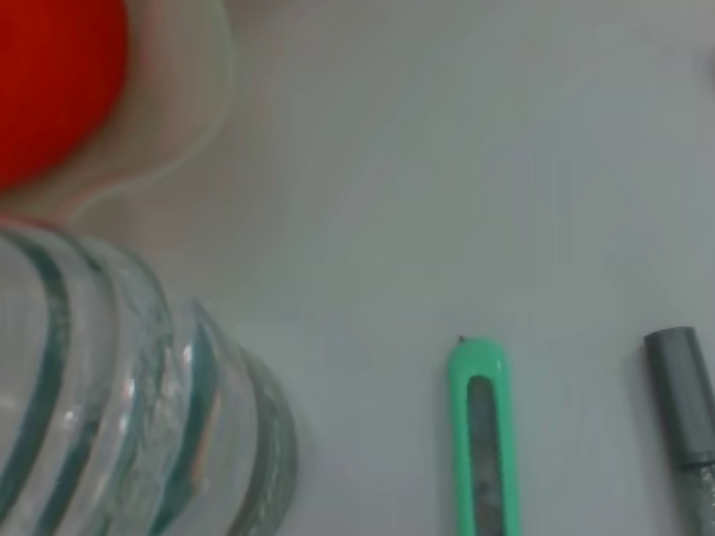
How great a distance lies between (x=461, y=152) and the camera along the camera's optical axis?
0.866 feet

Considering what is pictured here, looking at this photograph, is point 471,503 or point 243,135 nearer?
point 471,503

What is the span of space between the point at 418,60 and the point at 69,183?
102 mm

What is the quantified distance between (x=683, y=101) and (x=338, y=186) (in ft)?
0.316

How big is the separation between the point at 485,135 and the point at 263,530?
12.3 centimetres

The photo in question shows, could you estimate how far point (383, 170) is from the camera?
0.265 meters

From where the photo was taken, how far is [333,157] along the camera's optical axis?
26.7 cm

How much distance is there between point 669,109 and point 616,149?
0.018 m

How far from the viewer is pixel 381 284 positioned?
25.6 cm

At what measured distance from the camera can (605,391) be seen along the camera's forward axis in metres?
0.244

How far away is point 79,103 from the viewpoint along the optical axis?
0.249 meters

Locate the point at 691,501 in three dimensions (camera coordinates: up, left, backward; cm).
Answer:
(-5.5, -7.9, -23.1)

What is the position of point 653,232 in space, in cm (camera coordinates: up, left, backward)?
(0.9, -7.7, -25.4)

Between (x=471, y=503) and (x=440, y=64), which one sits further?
(x=440, y=64)

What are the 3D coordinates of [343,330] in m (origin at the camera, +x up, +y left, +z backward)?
(-0.016, 0.004, -0.254)

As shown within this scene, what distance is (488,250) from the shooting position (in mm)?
256

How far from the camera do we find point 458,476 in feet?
0.786

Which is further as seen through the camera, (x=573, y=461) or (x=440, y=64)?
(x=440, y=64)

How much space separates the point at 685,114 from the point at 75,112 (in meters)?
0.160

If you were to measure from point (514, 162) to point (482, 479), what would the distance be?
8.4 centimetres

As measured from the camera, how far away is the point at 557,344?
0.248 meters
